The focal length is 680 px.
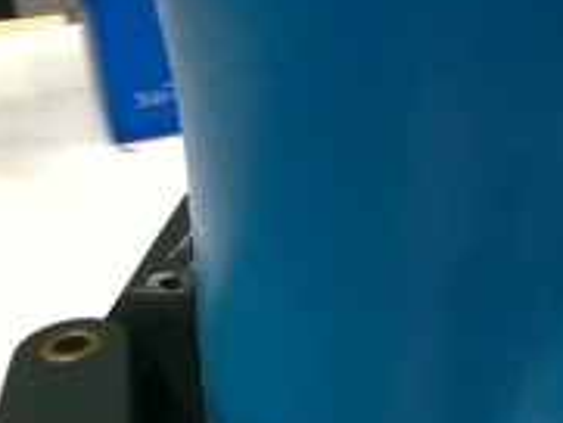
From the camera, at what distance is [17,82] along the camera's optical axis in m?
0.53

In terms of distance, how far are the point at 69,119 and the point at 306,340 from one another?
45.4 centimetres

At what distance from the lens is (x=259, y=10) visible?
1.84 inches

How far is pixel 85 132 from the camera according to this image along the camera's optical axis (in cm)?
47.0

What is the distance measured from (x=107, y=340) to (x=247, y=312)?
23 mm

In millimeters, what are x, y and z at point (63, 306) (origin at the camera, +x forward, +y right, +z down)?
(340, -104, 46)

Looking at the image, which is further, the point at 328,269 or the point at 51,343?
the point at 51,343

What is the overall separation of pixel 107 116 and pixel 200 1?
1.349ft

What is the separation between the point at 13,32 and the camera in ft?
2.01

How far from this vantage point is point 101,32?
41.0 cm

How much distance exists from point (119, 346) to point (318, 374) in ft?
0.09

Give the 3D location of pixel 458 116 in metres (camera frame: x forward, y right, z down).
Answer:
(0.045, 0.012, -0.006)

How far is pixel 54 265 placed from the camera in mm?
363

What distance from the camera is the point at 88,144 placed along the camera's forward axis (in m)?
0.46

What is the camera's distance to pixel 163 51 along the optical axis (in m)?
0.43

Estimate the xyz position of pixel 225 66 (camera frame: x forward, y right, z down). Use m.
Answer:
(0.052, -0.004, -0.011)

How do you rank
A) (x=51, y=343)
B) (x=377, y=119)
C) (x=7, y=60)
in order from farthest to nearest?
1. (x=7, y=60)
2. (x=51, y=343)
3. (x=377, y=119)

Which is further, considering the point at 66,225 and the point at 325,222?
the point at 66,225

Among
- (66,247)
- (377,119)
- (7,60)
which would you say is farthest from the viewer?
(7,60)

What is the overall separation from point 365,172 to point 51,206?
1.245 ft

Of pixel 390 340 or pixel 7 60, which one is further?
pixel 7 60

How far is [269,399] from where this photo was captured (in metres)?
0.07
